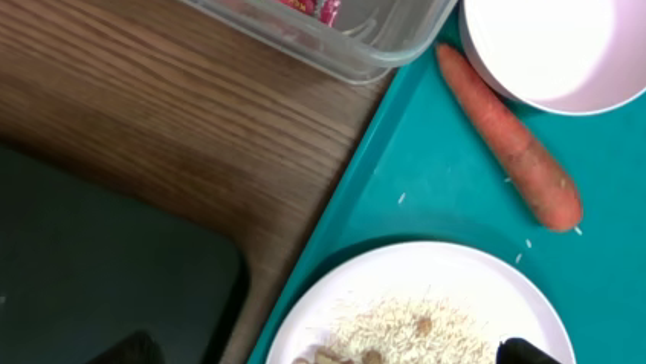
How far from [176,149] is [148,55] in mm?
56

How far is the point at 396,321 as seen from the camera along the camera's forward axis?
29.3 centimetres

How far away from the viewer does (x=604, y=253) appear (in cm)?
30.5

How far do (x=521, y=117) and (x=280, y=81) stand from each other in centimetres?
14.7

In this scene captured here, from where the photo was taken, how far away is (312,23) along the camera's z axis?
189mm

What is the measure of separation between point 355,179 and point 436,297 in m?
0.086

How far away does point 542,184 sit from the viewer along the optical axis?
10.90 inches

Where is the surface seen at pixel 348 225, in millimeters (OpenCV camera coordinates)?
(16, 26, 297)

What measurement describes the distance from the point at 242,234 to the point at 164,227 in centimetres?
4.5

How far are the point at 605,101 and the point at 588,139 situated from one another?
4.2 cm

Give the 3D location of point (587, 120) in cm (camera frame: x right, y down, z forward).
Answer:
(16.2, -3.8, 30.0)

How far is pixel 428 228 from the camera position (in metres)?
0.299

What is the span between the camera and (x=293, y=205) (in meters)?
0.298

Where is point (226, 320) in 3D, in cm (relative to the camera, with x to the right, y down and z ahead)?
(-5.7, 8.2, 29.5)

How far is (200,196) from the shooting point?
29.6 cm

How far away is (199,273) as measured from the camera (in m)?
0.293

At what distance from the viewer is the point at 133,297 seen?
0.291m

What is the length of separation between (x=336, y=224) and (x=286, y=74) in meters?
0.093
